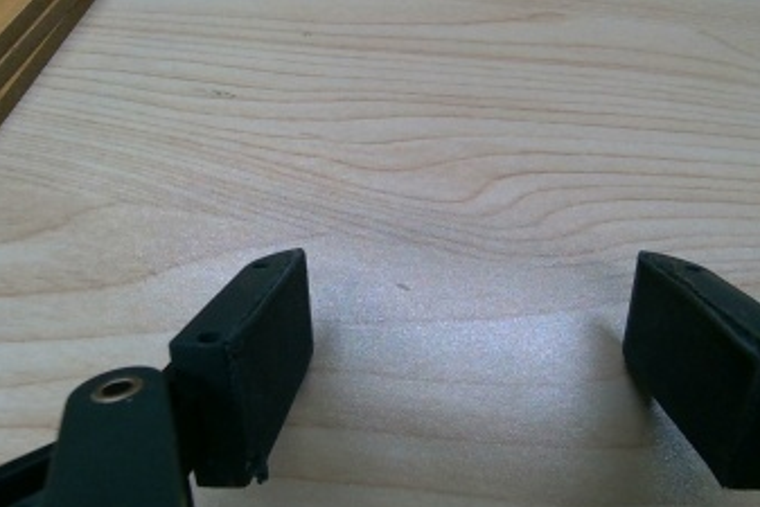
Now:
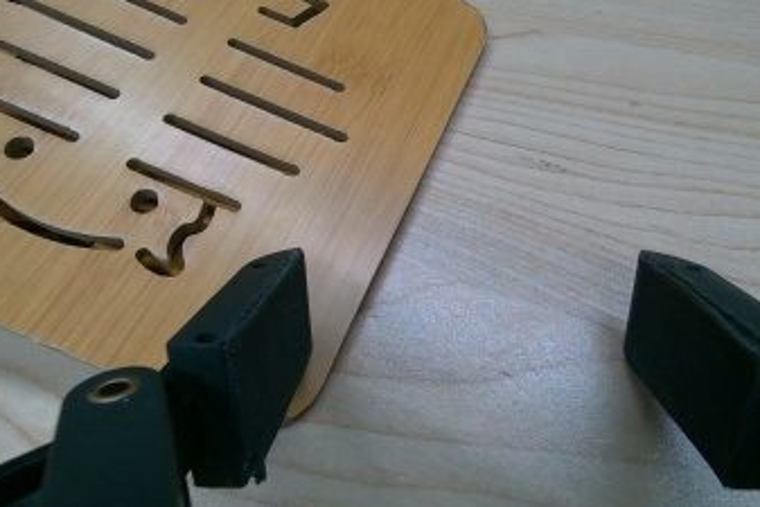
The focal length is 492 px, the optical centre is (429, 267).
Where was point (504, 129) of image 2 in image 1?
[182, 67]
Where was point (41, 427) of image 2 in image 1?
out of view
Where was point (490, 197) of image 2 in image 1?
[161, 126]
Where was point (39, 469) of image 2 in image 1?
on the gripper
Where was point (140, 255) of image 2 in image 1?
out of view
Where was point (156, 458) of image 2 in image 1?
on the gripper
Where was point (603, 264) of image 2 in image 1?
[256, 170]
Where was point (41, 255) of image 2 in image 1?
out of view
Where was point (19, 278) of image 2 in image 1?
out of view
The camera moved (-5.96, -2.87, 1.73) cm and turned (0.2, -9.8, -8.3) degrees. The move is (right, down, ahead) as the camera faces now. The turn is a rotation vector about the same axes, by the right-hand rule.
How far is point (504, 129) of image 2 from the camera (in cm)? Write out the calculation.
In image 1: (182, 67)
Lens distortion: small
Corrected for the turn = (182, 67) rotated by (-0.2, 9.8, 8.3) degrees = (308, 56)
Shift in x = 308 - 504 = -196 px
Pixels from centre = 308 - 429 = -121 px
Depth = (focal length * move right - pixels from centre * move ahead) / shift = (492 * (-5.96) - (-121) * 1.73) / (-196) = (-2932.32 - (-209.33)) / (-196) = -2722.99 / (-196) = 13.9 cm
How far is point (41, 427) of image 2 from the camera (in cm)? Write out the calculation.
In image 1: out of view, so can't triangulate
Estimated depth ≈ 10.5 cm
